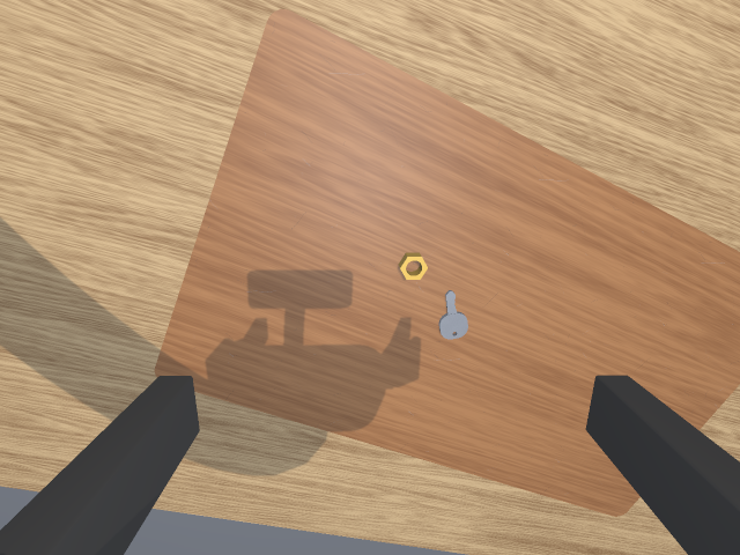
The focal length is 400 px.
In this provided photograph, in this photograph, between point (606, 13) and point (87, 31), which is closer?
point (87, 31)

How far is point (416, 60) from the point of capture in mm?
271

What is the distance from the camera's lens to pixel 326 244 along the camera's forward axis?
311 millimetres

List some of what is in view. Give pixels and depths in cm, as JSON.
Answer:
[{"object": "key", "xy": [452, 319], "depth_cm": 34.0}, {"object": "nut", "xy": [415, 273], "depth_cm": 32.0}]

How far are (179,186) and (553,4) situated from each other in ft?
0.934

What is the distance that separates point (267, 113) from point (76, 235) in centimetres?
16.8

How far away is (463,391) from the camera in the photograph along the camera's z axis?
1.225ft

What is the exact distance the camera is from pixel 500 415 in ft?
1.271

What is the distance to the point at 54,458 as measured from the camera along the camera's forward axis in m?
0.363

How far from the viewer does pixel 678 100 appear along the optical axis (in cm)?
29.5

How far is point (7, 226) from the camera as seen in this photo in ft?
0.942

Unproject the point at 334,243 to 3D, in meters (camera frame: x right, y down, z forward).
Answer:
(-0.027, -0.027, 0.311)

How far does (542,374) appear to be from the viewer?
1.226ft

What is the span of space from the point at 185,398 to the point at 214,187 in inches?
8.86

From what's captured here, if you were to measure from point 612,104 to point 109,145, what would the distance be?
0.358 m

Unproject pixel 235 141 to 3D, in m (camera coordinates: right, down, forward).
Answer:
(-0.094, -0.095, 0.279)

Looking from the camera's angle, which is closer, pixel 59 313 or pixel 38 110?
pixel 38 110
